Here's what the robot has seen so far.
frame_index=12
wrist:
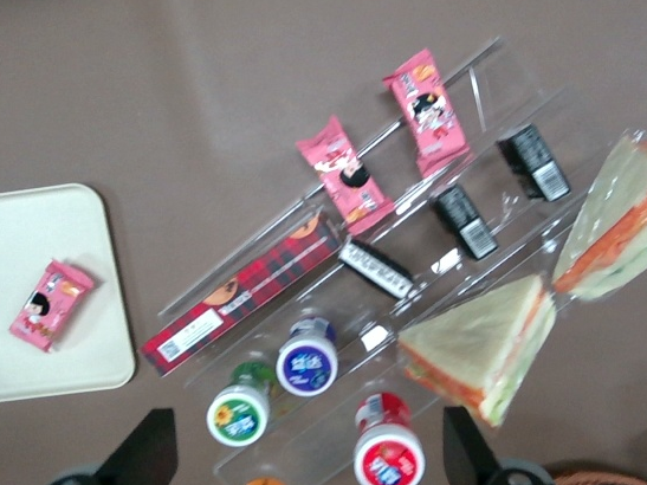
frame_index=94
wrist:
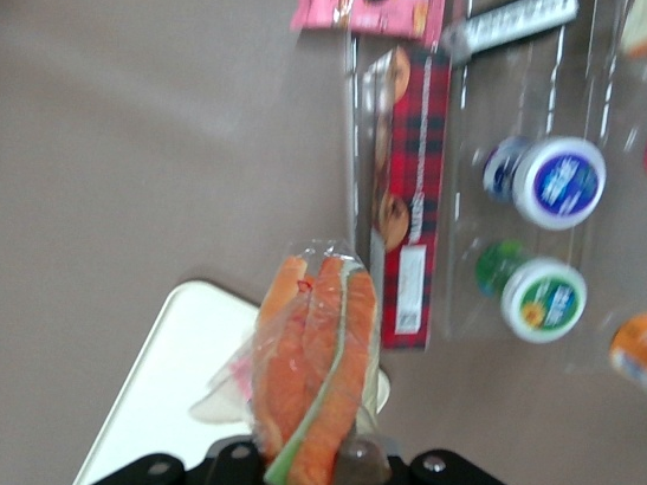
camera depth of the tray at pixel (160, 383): 0.510 meters.
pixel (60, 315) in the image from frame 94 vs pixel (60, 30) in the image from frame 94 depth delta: 0.070 meters.
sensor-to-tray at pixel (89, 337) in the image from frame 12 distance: 0.596 meters.
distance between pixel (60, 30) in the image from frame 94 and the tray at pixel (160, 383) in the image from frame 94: 0.364 meters.
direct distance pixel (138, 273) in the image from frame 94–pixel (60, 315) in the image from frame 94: 0.099 meters.
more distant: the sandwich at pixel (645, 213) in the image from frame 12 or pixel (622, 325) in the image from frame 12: Pixel (622, 325) in the image from frame 12.
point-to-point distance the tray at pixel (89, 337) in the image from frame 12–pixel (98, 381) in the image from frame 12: 0.060 meters.
